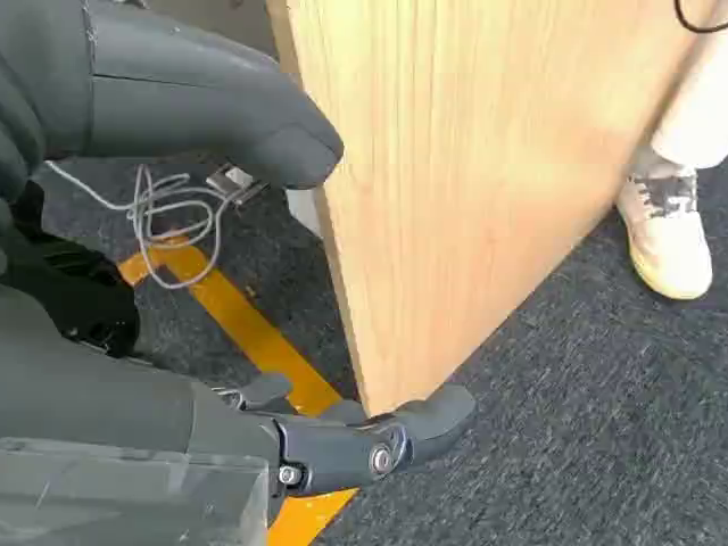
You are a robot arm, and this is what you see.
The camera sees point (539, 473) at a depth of 65.8 cm.
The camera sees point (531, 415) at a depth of 70.2 cm.
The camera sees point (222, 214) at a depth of 97.2 cm.
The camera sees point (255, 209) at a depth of 97.8 cm.
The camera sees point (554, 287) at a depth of 81.6 cm.
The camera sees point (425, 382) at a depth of 67.4 cm.
